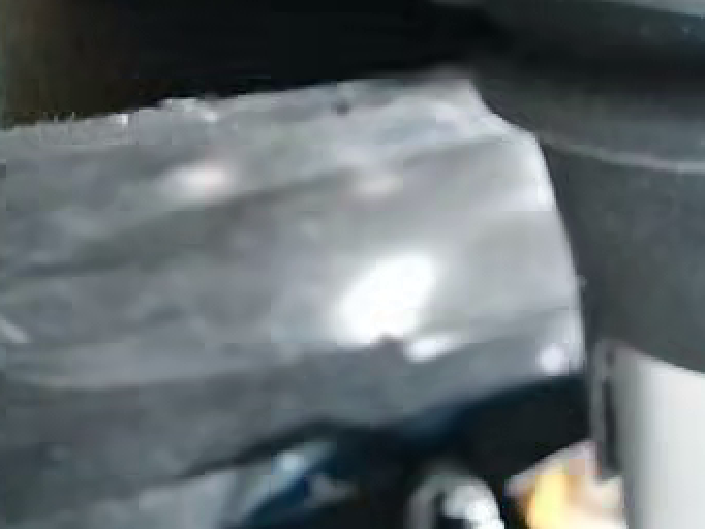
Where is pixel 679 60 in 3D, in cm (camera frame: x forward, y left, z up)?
(6.1, -3.1, 2.0)

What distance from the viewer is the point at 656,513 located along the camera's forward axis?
0.317ft

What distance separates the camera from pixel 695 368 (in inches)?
3.05

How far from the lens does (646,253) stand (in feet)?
0.243

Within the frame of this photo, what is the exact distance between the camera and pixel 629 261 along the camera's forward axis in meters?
0.076

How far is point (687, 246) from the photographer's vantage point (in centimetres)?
7.0

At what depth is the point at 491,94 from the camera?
2.92 inches

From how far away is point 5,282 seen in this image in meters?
0.163

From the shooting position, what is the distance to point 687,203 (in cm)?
6.8

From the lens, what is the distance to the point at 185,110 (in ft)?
0.239
